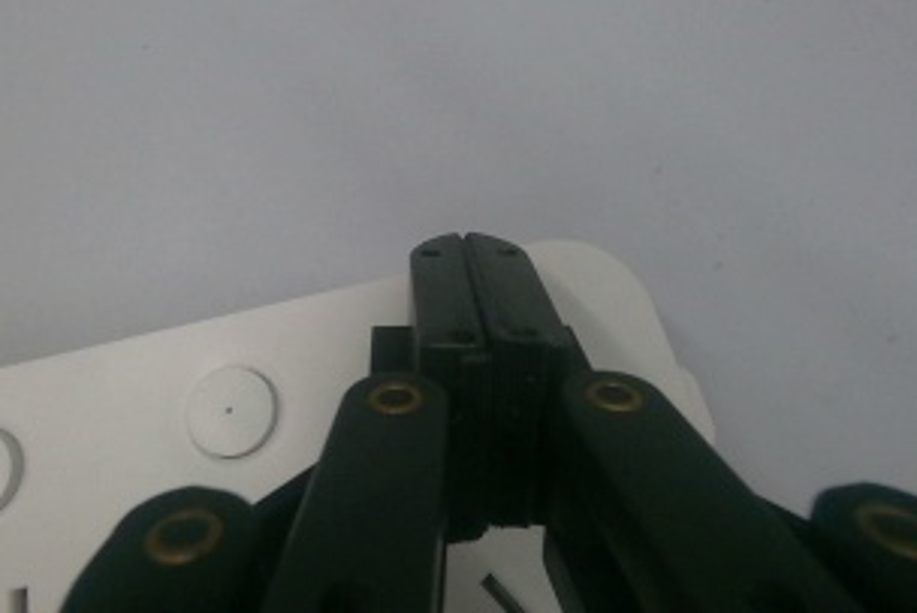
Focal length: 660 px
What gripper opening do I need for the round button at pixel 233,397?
0.014 metres
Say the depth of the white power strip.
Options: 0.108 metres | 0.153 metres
0.108 metres
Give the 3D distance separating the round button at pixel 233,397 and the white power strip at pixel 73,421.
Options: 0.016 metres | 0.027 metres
0.027 metres
